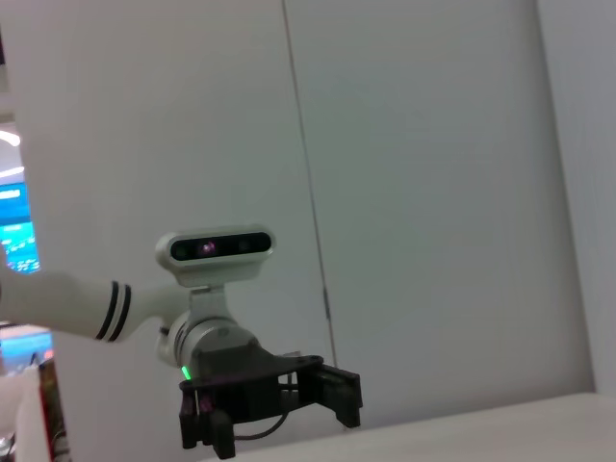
The estimated depth of the point at (259, 221) from the camera is 813 mm.
The distance of the point at (120, 73) from the point at (351, 153) is about 330 mm.
The point at (528, 332) sits 857 mm from the camera.
